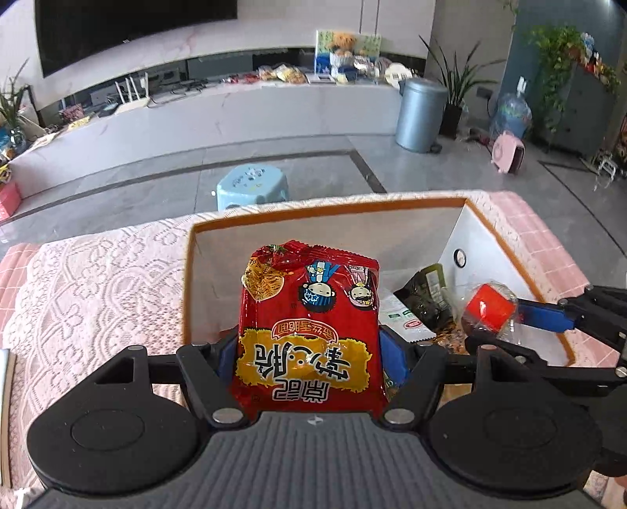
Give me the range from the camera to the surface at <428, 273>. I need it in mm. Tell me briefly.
From the viewpoint of this photo, the surface at <428, 273> is 321 mm away.

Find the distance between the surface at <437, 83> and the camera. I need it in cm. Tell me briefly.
Looking through the camera, the surface at <437, 83> is about 126.4 cm away.

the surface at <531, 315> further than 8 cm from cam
Yes.

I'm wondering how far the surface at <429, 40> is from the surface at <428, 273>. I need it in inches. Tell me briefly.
Straight-line distance, the surface at <428, 273> to the surface at <429, 40>: 73.2 in.

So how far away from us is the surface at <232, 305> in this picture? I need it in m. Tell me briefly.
Looking through the camera, the surface at <232, 305> is about 0.315 m away.

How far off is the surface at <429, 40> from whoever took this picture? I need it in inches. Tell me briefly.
The camera sees the surface at <429, 40> at a depth of 53.4 in.

